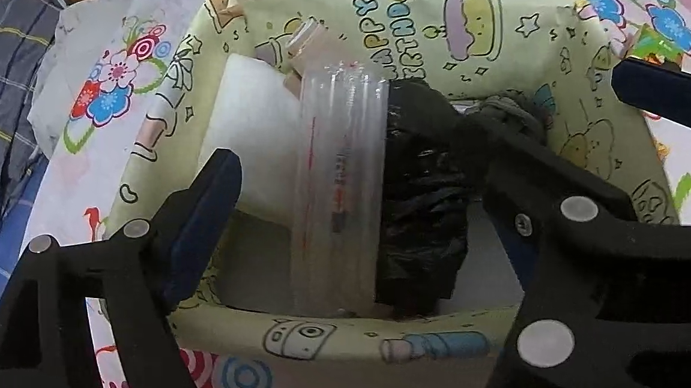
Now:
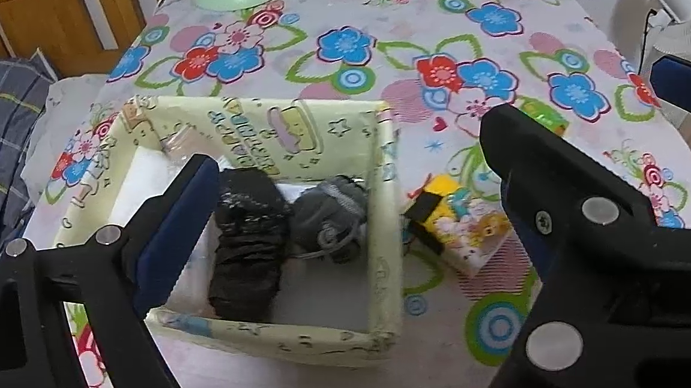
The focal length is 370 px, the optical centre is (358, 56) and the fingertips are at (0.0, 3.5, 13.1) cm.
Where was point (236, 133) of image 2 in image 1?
[388, 31]
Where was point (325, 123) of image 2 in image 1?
[515, 18]
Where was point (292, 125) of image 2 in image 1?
[472, 19]
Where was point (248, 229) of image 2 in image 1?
[429, 167]
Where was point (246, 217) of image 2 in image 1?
[421, 150]
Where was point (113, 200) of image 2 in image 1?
[200, 139]
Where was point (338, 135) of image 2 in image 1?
[524, 36]
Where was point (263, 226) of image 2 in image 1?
[443, 162]
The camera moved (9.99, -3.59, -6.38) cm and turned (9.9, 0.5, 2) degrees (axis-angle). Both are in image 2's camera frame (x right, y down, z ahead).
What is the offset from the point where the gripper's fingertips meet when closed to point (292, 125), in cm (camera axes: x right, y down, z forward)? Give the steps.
In image 1: (472, 19)
Lens distortion: small
Without the rotation = (472, 19) rotated by (-9.9, -0.5, -2) degrees = (468, 79)
Parallax in x = 468 - 292 = 176 px
Pixels from centre = 468 - 358 = 110 px
Depth = (focal length × move right - pixels from centre × move ahead) / parallax = (370 × 9.99 - 110 × (-6.38)) / 176 = (3696.3 - (-701.8)) / 176 = 4398.1 / 176 = 25.0 cm
Right of the camera ≈ -4.6 cm
Down from the camera ≈ 4.8 cm
Offset = (right, down, depth) - fingertips = (-4.6, 4.8, 25.0) - (0.0, 3.5, 13.1) = (-4.6, 1.3, 11.9) cm
Between the fingers? no
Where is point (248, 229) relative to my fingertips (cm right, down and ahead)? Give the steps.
In image 1: (429, 167)
Lens distortion: too large to triangulate
Depth by eye ≈ 20.7 cm
Right of the camera ≈ -6.9 cm
Down from the camera ≈ 10.9 cm
Offset = (right, down, depth) - fingertips = (-6.9, 10.9, 20.7) - (0.0, 3.5, 13.1) = (-6.9, 7.4, 7.6) cm
Between the fingers? no
